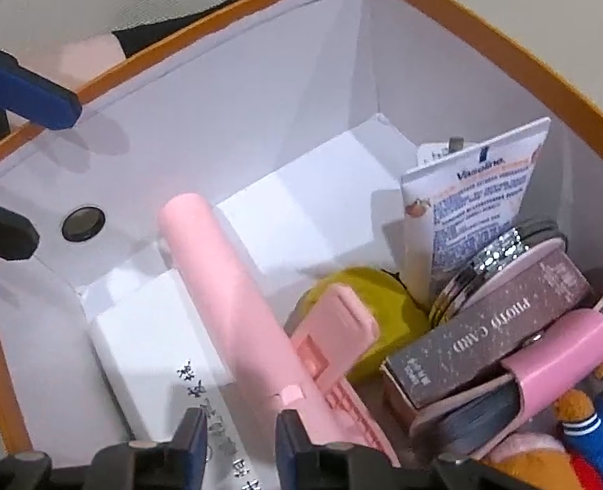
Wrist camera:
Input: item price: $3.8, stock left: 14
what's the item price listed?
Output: the item price is $3.8.
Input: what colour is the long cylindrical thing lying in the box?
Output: it's light pink.
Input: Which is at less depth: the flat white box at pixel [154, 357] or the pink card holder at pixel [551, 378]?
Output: The pink card holder
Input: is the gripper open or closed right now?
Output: it's open, with a gap between the two black fingers at the bottom.
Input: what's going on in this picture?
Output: a gripper is over a white box with an orange rim that holds a bunch of small personal items, like a pink cylindrical gadget, a tube and a photo card box.
